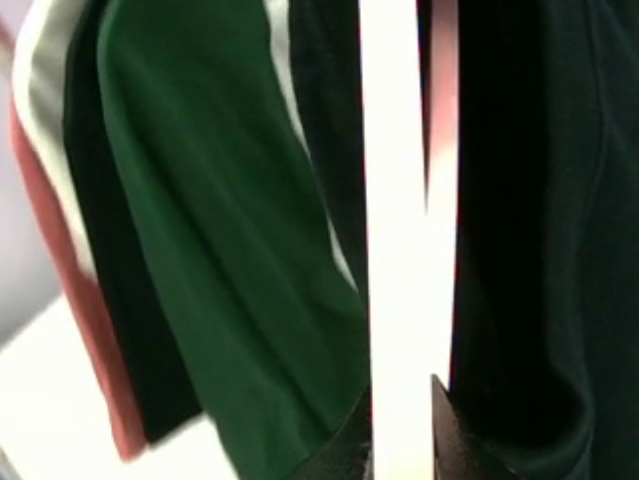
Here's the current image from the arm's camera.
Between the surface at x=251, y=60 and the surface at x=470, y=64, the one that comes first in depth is the surface at x=470, y=64.
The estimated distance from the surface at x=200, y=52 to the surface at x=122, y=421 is 8.2 inches.
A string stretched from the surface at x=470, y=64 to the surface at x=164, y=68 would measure 10.5 inches.
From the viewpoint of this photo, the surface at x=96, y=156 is 15.9 inches away.
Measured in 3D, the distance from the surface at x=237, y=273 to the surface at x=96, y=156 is 3.7 inches.
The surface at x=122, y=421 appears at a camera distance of 17.9 inches.
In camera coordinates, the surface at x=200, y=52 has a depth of 17.0 inches.
